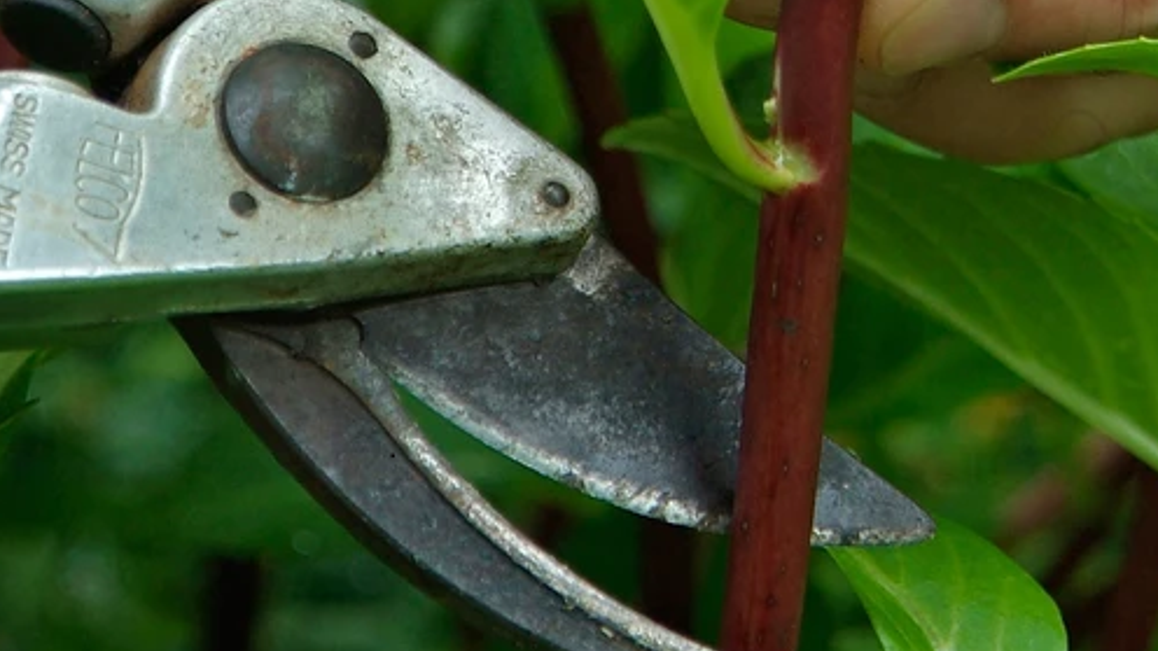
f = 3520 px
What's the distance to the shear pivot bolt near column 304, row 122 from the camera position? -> About 39 cm
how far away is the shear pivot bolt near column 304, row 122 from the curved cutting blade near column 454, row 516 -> About 5 cm
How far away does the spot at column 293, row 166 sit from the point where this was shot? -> About 39 cm
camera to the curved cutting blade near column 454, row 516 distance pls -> About 38 cm
